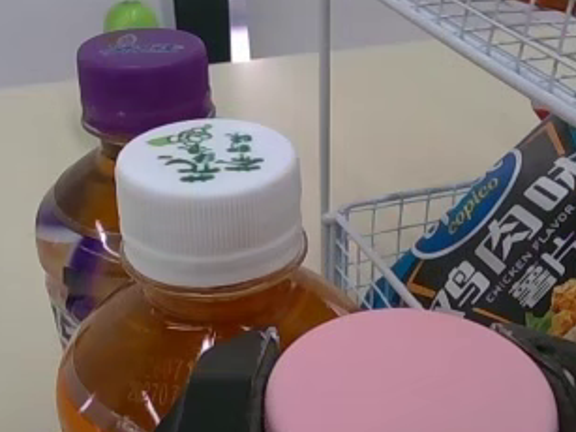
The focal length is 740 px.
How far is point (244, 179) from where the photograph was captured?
10.9 cm

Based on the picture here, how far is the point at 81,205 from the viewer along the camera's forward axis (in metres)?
0.174

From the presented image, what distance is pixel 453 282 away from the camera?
24.0 centimetres

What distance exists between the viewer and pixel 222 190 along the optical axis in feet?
0.350

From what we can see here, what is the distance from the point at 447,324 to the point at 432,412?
0.015 m

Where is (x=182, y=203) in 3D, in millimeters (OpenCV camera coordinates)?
(-15, -2, 107)

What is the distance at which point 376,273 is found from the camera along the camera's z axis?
282 millimetres

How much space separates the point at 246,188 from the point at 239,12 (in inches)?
27.49

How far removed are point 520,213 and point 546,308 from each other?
3.7cm

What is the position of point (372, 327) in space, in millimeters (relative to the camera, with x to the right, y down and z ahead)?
(10, 13, 87)

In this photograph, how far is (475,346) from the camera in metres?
0.082

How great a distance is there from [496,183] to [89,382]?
6.60 inches

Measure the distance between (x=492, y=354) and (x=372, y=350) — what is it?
13 mm

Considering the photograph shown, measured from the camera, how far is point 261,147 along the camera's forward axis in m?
0.118

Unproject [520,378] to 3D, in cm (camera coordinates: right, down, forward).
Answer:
(2.5, 1.7, 7.7)

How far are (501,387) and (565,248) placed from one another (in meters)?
0.147

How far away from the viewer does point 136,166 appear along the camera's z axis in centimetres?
11.4

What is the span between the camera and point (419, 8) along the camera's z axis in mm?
209
